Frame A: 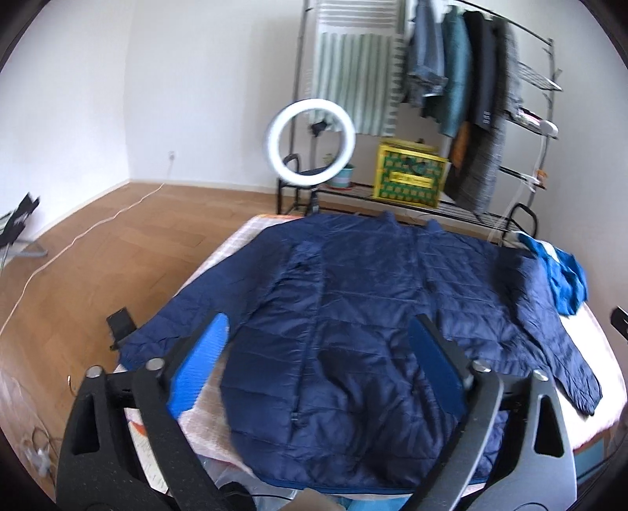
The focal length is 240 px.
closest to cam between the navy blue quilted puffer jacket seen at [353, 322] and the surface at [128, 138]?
the navy blue quilted puffer jacket seen at [353, 322]
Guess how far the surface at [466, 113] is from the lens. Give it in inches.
27.3 inches
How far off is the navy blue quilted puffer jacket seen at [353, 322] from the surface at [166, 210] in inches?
61.6 inches
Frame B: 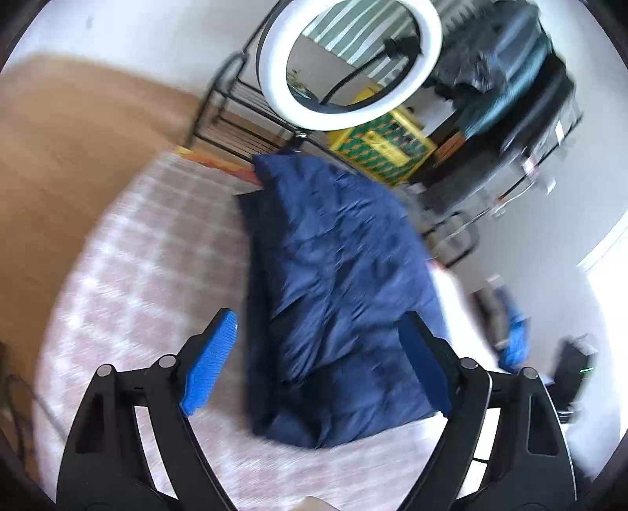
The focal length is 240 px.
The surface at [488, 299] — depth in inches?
21.9 inches
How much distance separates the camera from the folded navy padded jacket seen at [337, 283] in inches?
8.6 inches
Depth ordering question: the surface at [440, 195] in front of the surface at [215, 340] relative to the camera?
no
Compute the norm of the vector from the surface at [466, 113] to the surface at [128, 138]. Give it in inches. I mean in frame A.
109.5 inches
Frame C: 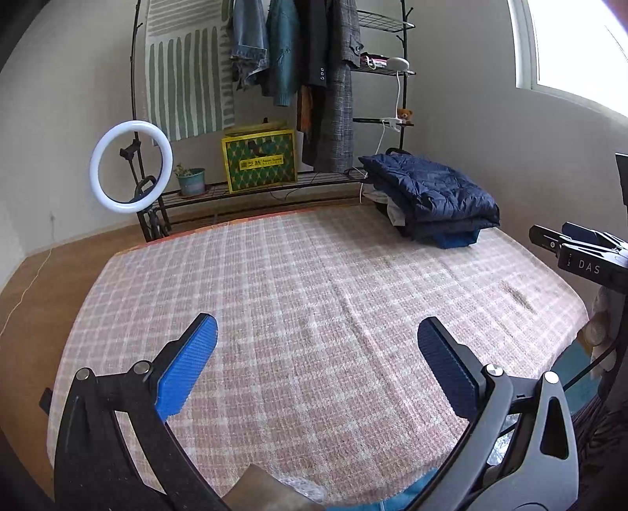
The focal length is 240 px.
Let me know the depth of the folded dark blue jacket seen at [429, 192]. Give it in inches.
17.8 inches
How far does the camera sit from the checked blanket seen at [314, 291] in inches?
15.5 inches
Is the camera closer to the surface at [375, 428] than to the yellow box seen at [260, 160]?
yes
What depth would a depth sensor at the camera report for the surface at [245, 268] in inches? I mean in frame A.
18.6 inches
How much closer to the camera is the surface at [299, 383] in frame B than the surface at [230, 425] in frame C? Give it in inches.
2.2 inches
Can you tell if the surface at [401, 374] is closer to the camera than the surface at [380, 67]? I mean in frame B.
yes
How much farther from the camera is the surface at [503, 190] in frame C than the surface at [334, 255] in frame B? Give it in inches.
28.0 inches
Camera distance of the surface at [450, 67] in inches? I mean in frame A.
24.3 inches
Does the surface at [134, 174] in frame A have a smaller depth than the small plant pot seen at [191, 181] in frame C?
no
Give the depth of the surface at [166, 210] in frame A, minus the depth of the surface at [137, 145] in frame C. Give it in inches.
38.9 inches
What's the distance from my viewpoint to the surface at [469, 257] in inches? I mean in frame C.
18.1 inches
